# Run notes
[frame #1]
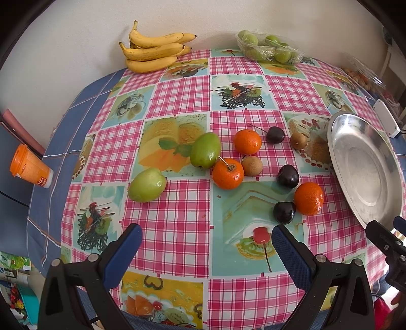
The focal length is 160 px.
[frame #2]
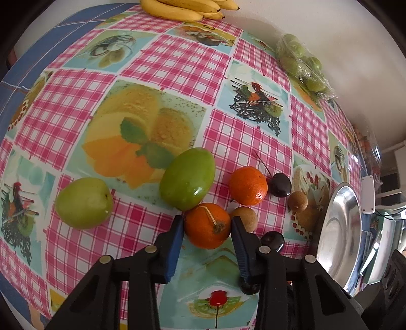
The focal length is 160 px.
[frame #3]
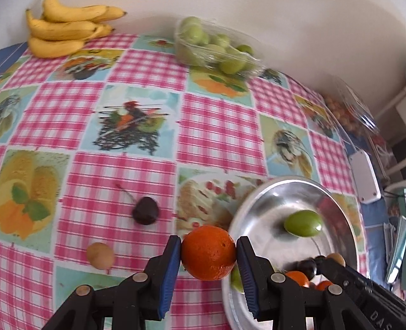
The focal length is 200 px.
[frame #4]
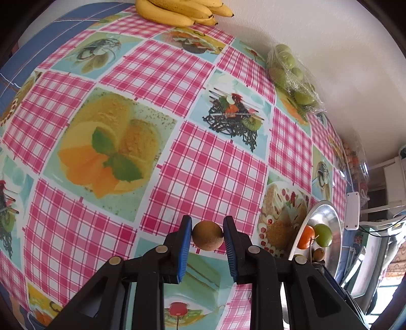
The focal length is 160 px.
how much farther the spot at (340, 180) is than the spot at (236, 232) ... 22.7 centimetres
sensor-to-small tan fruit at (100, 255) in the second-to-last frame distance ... 13.7 centimetres
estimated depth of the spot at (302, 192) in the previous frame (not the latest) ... 23.8 centimetres
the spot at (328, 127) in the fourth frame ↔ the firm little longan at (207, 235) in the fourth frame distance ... 49.7 centimetres
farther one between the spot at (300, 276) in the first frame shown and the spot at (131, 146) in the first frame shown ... the spot at (131, 146) in the first frame shown
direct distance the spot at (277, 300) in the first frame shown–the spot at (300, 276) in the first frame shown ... 11.6 centimetres
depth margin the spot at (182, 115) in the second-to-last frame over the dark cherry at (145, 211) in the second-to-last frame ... 9.2 centimetres
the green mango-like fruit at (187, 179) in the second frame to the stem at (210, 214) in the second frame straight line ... 3.1 centimetres
